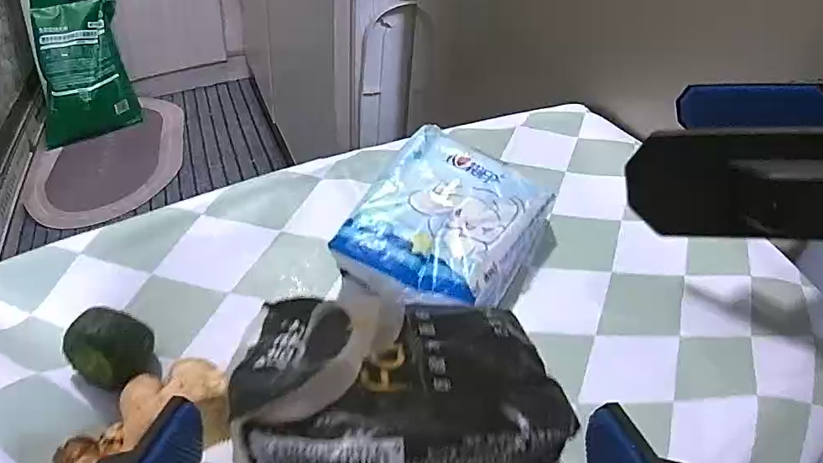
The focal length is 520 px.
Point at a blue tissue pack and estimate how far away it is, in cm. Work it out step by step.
Position in the image: (448, 227)
Opposite edges: (371, 186), (517, 274)
Apparent size = √((517 − 371)² + (274 − 186)²) = 170 px
True size ≈ 5.7 cm
Depth = focal length × true size / apparent size = 520 × 5.7 / 170 = 17.4 cm
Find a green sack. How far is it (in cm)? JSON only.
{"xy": [90, 95], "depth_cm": 104.1}
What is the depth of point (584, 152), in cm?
22.8
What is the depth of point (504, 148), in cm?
22.6
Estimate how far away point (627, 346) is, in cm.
15.4
